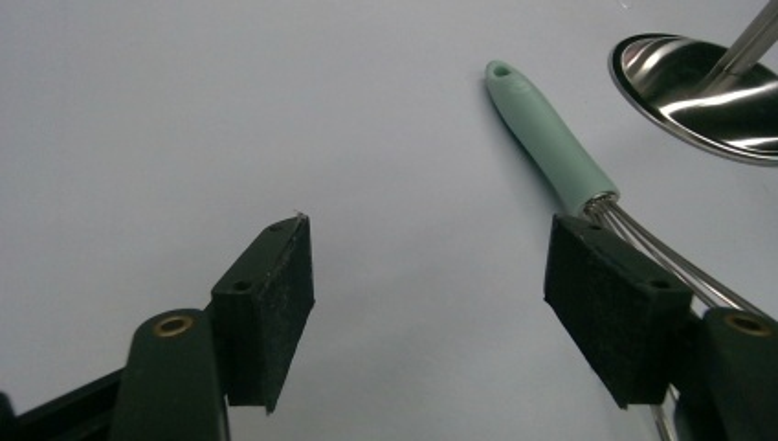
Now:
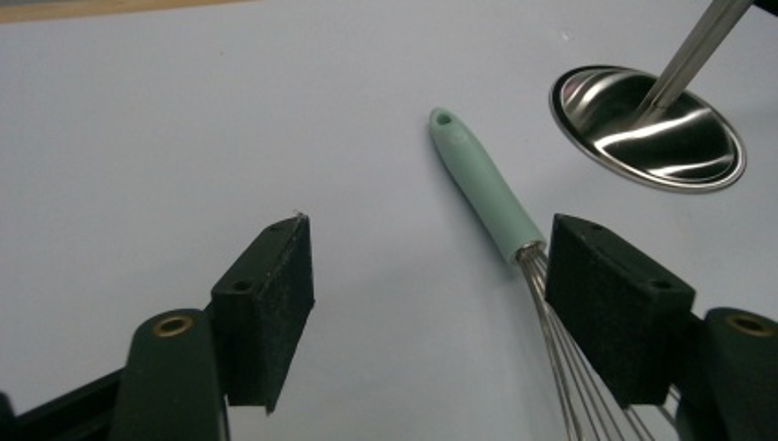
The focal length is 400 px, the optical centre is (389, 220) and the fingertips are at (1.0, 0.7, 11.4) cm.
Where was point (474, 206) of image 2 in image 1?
[534, 158]
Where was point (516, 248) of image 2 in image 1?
[585, 199]
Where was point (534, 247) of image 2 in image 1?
[606, 197]
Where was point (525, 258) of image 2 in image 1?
[597, 208]
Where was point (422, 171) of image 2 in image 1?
[476, 124]
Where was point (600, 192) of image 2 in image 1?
[665, 159]
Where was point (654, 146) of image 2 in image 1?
[726, 114]
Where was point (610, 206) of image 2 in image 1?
[674, 175]
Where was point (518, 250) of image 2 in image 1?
[588, 201]
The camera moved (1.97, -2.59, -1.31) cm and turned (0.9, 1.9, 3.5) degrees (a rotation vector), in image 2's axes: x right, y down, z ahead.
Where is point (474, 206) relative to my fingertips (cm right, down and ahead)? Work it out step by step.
Same point in image 1: (534, 158)
Lens distortion: small
Corrected for the turn = (534, 158) rotated by (-0.9, -1.9, -3.5) degrees = (515, 157)
Parallax in y = 157 - 206 = -49 px
Pixels from centre = 157 - 220 = -63 px
Depth = (focal length · move down - pixels from centre · move ahead) / parallax = (400 · (-2.59) - (-63) · (-1.31)) / (-49) = (-1036 - 82.53) / (-49) = -1118.53 / (-49) = 22.8 cm
Right of the camera = (x - centre x) · depth / focal length = (474 - 389) · 22.8 / 400 = 4.8 cm
Down from the camera = (y - centre y) · depth / focal length = (206 - 220) · 22.8 / 400 = -0.8 cm
Offset = (right, down, depth) - fingertips = (4.8, -0.8, 22.8) - (1.0, 0.7, 11.4) = (3.8, -1.5, 11.4) cm
Would the fingertips close on that exact spot? no
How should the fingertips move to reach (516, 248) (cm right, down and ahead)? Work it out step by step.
Same point in image 1: (585, 199)
Lens distortion: small
Corrected for the turn = (585, 199) rotated by (-0.9, -1.9, -3.5) degrees = (567, 194)
Parallax in y = 194 - 248 = -54 px
Pixels from centre = 194 - 220 = -26 px
Depth = (focal length · move down - pixels from centre · move ahead) / parallax = (400 · (-2.59) - (-26) · (-1.31)) / (-54) = (-1036 - 34.06) / (-54) = -1070.06 / (-54) = 19.8 cm
Right of the camera = (x - centre x) · depth / focal length = (516 - 389) · 19.8 / 400 = 6.3 cm
Down from the camera = (y - centre y) · depth / focal length = (248 - 220) · 19.8 / 400 = 1.4 cm
Offset = (right, down, depth) - fingertips = (6.3, 1.4, 19.8) - (1.0, 0.7, 11.4) = (5.3, 0.7, 8.4) cm
Would the fingertips close on that exact spot? no
